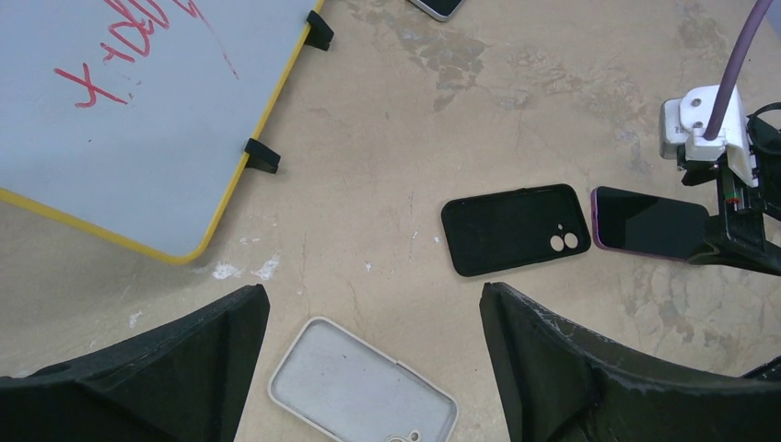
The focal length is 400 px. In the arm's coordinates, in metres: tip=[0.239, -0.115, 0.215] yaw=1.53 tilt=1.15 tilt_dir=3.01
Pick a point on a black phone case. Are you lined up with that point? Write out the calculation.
Black phone case: pixel (503, 226)
Spot straight below the gripper: (339, 325)
Offset right in the image ≈ 0.159 m
Offset up in the image ≈ 0.099 m
Image right, in the arm's axes = (cos(yaw), sin(yaw)) = (cos(1.53), sin(1.53)) = (0.041, 0.999)
Image up, in the arm's axes = (-sin(yaw), cos(yaw)) = (-0.999, 0.041)
Move = offset right × image right + offset up × image up = 0.159 × (0.041, 0.999) + 0.099 × (-0.999, 0.041) = (-0.092, 0.163) m
New position = tip + move = (0.239, -0.115) + (-0.092, 0.163) = (0.147, 0.048) m
Length of the move = √((-0.092)² + 0.163²) = 0.187 m
Lined up (within 0.02 m)? 0.187 ≥ 0.02, so no
